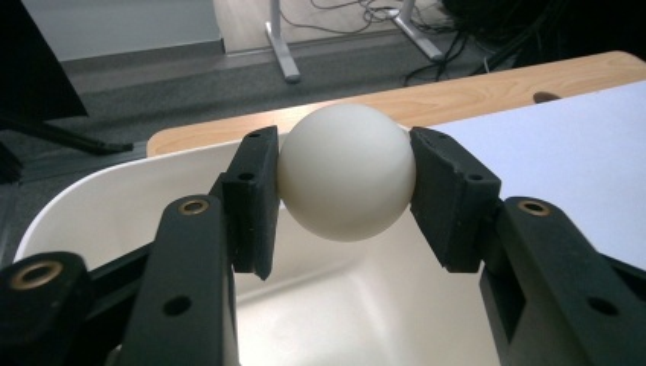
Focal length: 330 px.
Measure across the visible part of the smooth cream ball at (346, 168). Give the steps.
Physical span: about 4.6 cm
Endpoints: (346, 104), (346, 240)
Span in pixels = 240 - 104 = 136 px
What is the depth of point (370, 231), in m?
0.103
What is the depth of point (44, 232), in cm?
12.9
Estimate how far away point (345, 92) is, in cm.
156.4
